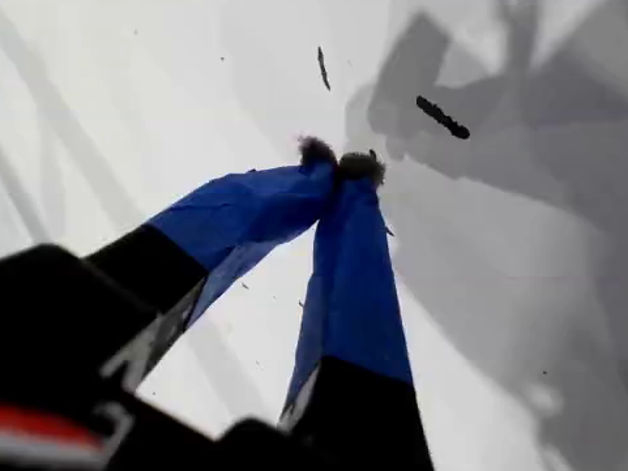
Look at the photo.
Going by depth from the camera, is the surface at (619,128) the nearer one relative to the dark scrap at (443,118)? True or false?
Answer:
True
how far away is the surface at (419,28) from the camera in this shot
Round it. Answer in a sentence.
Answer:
In this image, the depth of the surface at (419,28) is roughly 7 inches.
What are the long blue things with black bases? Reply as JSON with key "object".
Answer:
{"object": "gripper fingers"}
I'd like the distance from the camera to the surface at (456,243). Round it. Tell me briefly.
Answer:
The depth at the surface at (456,243) is 7 inches.
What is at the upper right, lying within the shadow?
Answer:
A thin black stick-like piece
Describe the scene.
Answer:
A gripper with two blue-covered fingers reaches over a plain white surface, its dark, fuzzy-looking tips close together. Two dark, elongated pieces lie beyond the tips, and tiny dark specks are scattered around. Grey shadows fall across the surface, mostly on the right.
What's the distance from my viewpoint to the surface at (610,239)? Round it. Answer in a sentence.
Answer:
The surface at (610,239) lies at roughly 6 inches from the camera.
